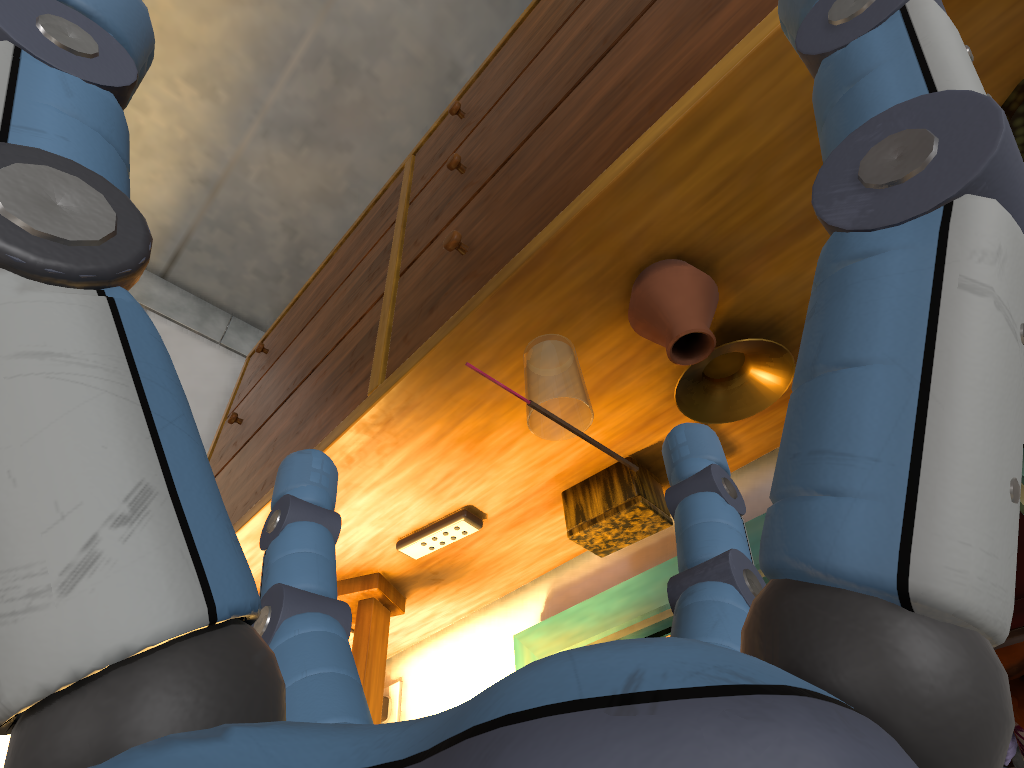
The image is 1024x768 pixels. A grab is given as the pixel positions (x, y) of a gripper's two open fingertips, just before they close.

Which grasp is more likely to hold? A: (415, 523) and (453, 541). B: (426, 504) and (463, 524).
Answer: A

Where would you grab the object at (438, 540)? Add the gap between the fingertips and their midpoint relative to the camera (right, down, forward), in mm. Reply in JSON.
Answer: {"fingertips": [[419, 517], [463, 540]], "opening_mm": 85, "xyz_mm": [-97, 201, 775]}

